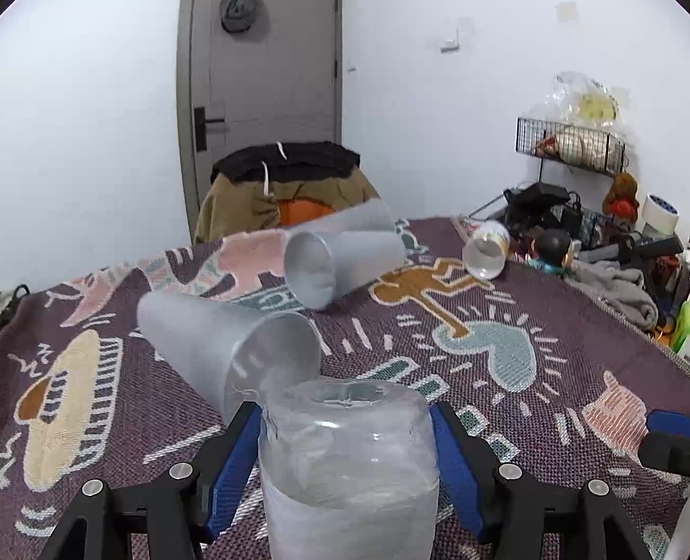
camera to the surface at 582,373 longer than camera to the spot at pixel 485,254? No
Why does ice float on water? Ice floats because it is less dense than liquid water.
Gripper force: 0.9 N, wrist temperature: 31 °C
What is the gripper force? The gripper force is 0.9 N.
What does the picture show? A gripper with blue pads holds an upside-down clear cup over a purple patterned cloth, with more cups lying behind it and a grey door in the background.
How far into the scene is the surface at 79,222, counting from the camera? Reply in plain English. About 119.8 cm from the camera.
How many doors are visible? One
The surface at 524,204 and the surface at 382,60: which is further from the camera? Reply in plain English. It would be the surface at 382,60.
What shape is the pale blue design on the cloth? A heart
